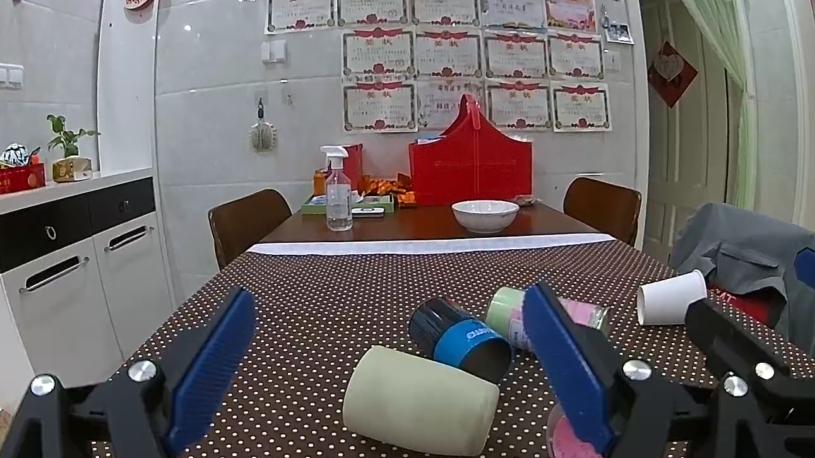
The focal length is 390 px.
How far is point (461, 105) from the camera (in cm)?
143.3
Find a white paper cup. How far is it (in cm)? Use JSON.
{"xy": [662, 304], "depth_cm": 38.2}
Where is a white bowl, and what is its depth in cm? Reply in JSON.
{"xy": [480, 216], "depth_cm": 89.9}
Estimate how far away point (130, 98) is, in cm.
144.3
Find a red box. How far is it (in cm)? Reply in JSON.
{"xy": [473, 161], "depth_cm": 127.3}
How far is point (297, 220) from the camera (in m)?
1.116
